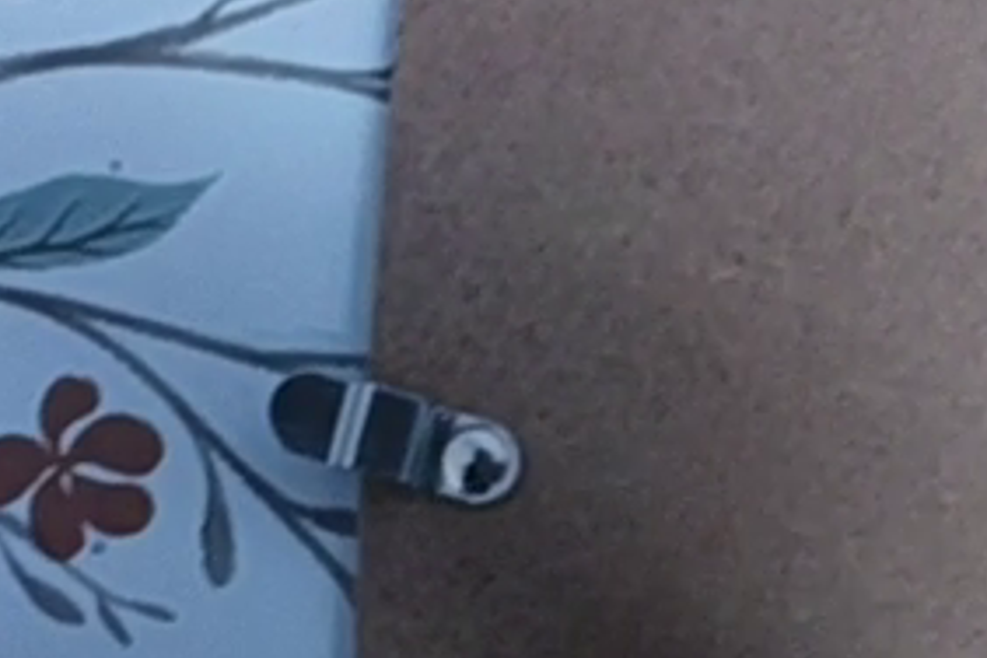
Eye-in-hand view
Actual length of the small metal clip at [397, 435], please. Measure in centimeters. Looks like 2.5 cm.
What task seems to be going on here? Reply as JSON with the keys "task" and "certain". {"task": "unclear from this view, possibly handling or opening the item with the fastener", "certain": false}
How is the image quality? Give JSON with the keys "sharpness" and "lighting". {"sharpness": "soft and slightly blurry", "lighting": "dim"}
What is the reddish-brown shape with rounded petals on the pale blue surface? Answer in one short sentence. It is a flower that is part of the pattern on the pale surface.
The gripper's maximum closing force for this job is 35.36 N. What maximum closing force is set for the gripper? 35.36 N
